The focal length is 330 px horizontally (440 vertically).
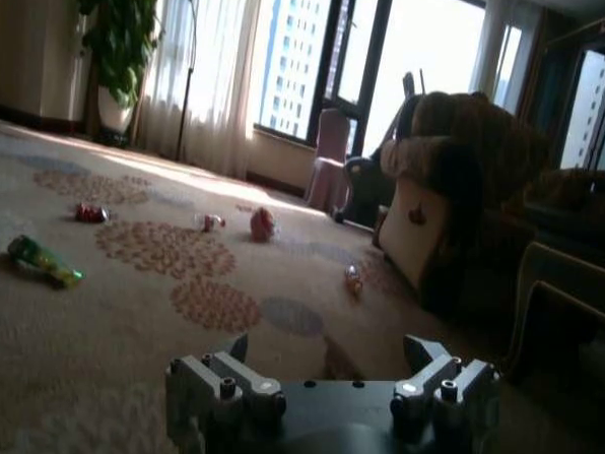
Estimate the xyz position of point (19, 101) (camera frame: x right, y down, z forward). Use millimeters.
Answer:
(-2488, -830, 2956)

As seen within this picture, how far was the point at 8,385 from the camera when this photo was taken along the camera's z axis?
610 millimetres

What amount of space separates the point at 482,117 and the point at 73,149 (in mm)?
3054

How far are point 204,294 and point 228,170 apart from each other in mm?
2983

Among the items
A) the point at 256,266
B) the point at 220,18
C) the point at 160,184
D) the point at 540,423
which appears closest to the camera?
the point at 540,423

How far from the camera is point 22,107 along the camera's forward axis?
2963 mm

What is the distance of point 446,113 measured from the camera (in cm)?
211.2

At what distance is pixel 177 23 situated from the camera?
150.64 inches

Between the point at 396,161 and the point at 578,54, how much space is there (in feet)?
9.80

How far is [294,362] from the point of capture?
934 millimetres

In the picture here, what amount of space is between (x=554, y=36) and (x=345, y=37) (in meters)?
2.44

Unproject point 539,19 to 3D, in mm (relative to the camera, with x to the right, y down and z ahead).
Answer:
(2805, -1838, 3858)

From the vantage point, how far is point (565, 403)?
118.7 centimetres

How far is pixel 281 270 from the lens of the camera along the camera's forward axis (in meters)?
1.56

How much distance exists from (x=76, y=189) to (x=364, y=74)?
3.32 m

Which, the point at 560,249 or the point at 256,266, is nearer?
the point at 560,249

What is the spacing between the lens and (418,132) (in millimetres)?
2140

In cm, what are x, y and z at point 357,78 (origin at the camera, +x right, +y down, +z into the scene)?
(69.0, -139.3, 413.8)

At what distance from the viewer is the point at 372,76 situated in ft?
13.46

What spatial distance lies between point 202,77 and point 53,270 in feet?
10.74

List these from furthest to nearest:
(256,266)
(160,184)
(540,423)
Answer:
(160,184), (256,266), (540,423)

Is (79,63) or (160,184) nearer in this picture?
(160,184)

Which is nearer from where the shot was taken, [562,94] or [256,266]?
[256,266]
